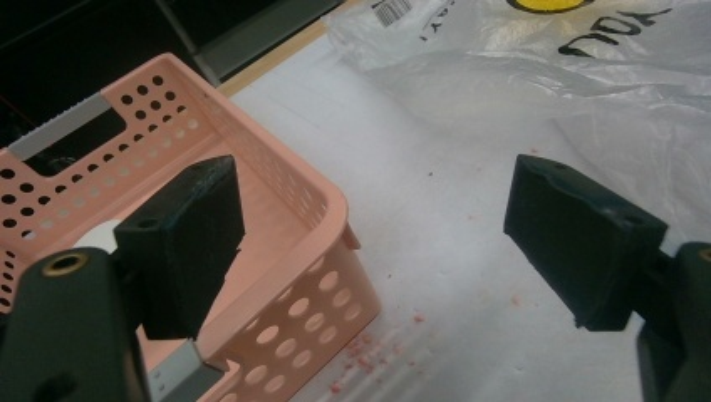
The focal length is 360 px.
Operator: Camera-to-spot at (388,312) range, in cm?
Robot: 18.1 cm
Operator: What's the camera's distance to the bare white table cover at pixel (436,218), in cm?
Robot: 20.9 cm
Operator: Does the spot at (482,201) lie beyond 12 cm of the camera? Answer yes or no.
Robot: Yes
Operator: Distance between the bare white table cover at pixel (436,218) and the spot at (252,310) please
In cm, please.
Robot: 12.9 cm
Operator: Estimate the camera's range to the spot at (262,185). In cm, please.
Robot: 27.6 cm
